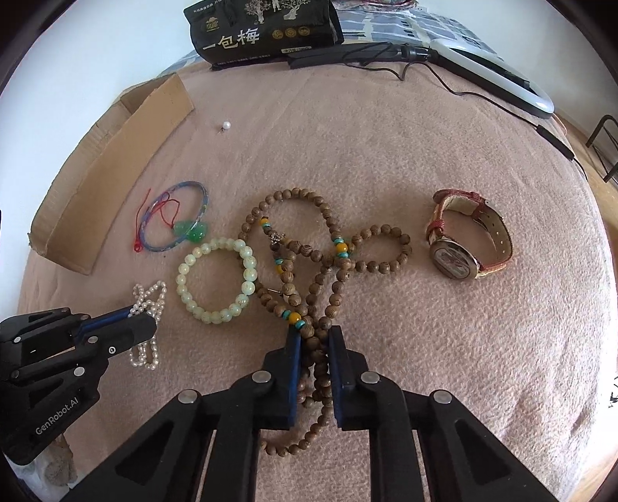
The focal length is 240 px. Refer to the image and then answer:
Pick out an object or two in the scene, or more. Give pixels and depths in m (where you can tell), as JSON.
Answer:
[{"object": "pale green bead bracelet", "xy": [215, 280]}, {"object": "wooden bead necklace", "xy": [309, 251]}, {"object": "wristwatch", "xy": [468, 239], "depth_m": 0.133}]

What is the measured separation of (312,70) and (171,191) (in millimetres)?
235

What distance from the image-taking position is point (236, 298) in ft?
0.431

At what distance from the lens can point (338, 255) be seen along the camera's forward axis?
0.439 feet

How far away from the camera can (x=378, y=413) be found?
0.056 meters

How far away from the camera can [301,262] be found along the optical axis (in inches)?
5.59

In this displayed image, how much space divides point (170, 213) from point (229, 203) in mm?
59

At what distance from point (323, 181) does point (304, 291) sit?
8.0cm

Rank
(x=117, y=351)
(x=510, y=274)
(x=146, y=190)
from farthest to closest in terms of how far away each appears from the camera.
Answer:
(x=146, y=190)
(x=510, y=274)
(x=117, y=351)

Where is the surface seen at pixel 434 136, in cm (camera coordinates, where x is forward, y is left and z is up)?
(17.6, -11.1, 10.4)

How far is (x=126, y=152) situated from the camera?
7.03 inches

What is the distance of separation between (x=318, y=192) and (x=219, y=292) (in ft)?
0.308

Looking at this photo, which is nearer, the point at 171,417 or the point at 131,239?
the point at 171,417

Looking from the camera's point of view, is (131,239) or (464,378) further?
(131,239)

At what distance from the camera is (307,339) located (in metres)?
0.111

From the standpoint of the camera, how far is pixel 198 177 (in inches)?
7.49

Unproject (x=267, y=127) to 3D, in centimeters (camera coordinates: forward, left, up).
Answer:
(20.5, 3.9, 11.9)

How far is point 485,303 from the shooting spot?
0.379ft
